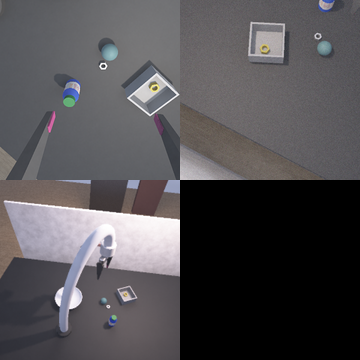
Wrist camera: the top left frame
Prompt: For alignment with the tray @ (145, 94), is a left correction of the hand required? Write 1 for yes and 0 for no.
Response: 0

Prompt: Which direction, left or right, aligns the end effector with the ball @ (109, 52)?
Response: Right.

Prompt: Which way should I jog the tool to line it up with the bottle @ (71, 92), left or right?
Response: Left.

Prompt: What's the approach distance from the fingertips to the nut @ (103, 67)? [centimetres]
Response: 30.7 cm.

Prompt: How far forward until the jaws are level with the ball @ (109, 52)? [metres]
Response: 0.271 m.

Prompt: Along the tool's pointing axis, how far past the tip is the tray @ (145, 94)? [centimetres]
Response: 31.0 cm.

